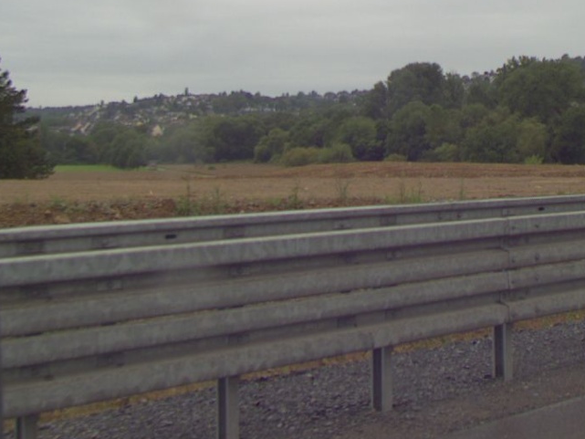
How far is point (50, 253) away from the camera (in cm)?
1125

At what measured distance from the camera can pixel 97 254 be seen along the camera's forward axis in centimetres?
1145

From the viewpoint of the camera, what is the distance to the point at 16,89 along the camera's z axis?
3128 inches

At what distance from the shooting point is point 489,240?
216 inches

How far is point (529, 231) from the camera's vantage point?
5654 mm

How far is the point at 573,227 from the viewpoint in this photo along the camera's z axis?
19.5 ft

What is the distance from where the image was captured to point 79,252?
1146 cm
